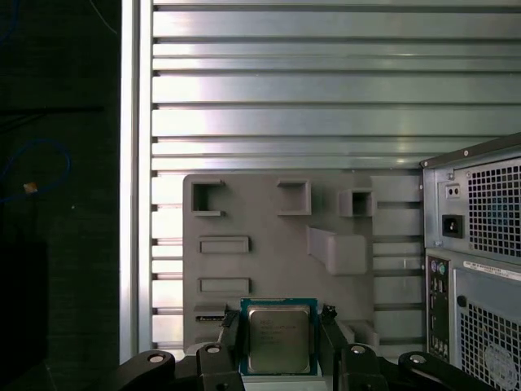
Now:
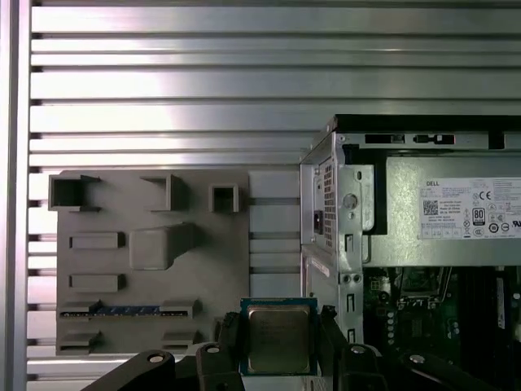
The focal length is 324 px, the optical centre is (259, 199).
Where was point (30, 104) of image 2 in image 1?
[152, 108]
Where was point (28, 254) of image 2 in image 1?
[151, 258]
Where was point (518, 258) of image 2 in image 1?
out of view
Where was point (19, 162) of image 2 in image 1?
[141, 166]
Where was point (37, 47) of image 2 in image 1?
[158, 52]
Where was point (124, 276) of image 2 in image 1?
[251, 280]
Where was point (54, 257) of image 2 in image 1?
[179, 261]
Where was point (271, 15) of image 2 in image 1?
[389, 21]
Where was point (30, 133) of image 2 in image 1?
[152, 137]
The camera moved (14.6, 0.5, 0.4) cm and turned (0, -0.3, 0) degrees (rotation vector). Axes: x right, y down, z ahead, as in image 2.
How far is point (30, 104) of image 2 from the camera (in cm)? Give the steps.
In image 1: (152, 108)
Lens distortion: small
Corrected for the turn = (152, 108) rotated by (0, 0.3, 0) degrees = (154, 108)
Parallax in x = 154 − 30 = 124 px
Pixels from centre = 154 − 259 = -105 px
Depth = (focal length × move right − pixels from centre × move ahead) ÷ parallax = (324 × 14.6 − (-105) × 0.4) ÷ 124 = (4730.4 − (-42)) ÷ 124 = 4772.4 ÷ 124 = 38.5 cm
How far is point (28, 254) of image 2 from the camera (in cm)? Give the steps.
In image 1: (151, 258)
Lens distortion: small
Corrected for the turn = (151, 258) rotated by (0, 0.3, 0) degrees = (153, 258)
Parallax in x = 153 − 28 = 125 px
Pixels from centre = 153 − 259 = -106 px
Depth = (focal length × move right − pixels from centre × move ahead) ÷ parallax = (324 × 14.6 − (-106) × 0.4) ÷ 125 = (4730.4 − (-42.4)) ÷ 125 = 4772.8 ÷ 125 = 38.2 cm
